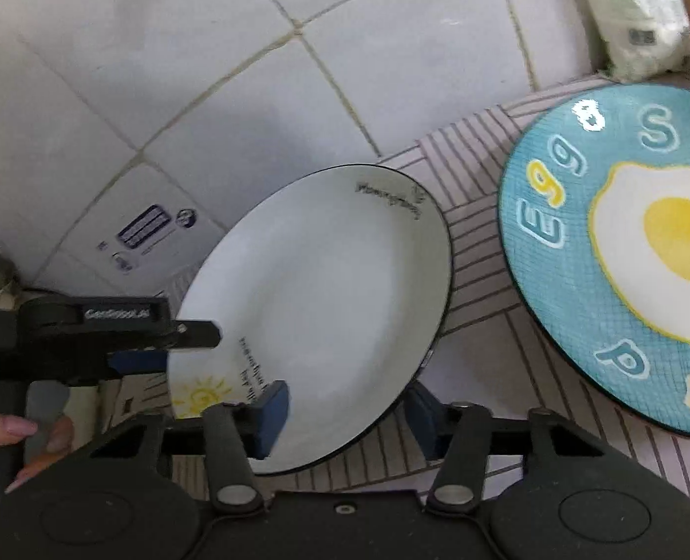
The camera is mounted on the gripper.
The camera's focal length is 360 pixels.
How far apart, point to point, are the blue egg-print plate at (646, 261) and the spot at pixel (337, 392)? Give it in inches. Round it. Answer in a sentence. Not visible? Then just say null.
A string stretched from the blue egg-print plate at (646, 261) to the spot at pixel (337, 392) would measure 7 in.
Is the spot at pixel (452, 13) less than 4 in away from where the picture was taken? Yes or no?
no
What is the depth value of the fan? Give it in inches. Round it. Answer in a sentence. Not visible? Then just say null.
null
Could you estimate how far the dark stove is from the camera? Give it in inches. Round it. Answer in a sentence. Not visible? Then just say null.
null
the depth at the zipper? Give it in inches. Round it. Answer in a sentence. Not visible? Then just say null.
null
